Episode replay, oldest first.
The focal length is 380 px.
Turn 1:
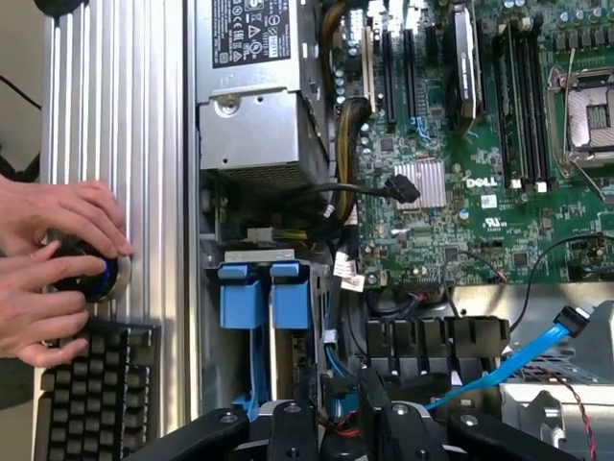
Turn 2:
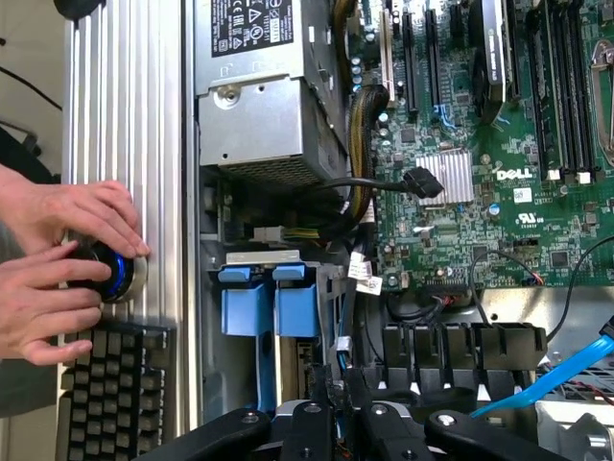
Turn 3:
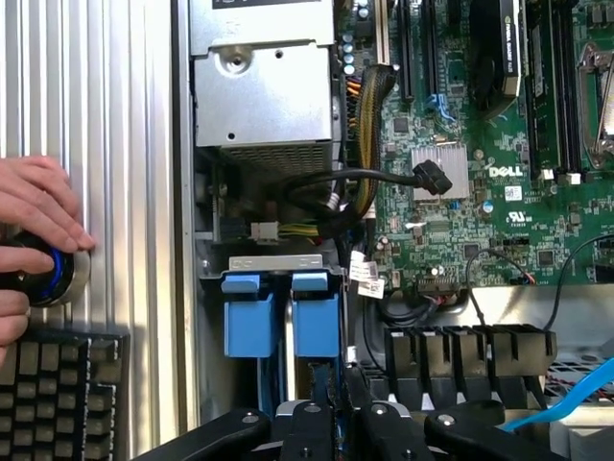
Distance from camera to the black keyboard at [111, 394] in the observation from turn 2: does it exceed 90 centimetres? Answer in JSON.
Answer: {"result": false}
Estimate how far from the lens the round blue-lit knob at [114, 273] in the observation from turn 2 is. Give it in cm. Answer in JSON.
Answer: {"result_cm": 38.4}
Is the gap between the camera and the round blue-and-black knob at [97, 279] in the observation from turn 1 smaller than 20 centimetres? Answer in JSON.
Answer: {"result": false}
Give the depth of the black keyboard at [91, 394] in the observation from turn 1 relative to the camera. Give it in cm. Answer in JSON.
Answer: {"result_cm": 37.8}
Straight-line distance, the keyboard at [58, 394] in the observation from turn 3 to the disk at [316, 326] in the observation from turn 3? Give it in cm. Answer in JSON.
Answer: {"result_cm": 26.3}
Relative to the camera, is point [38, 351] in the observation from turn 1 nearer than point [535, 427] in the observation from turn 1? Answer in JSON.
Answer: {"result": false}
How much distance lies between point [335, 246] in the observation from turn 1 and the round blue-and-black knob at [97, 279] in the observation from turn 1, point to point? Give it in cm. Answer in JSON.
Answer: {"result_cm": 24.8}
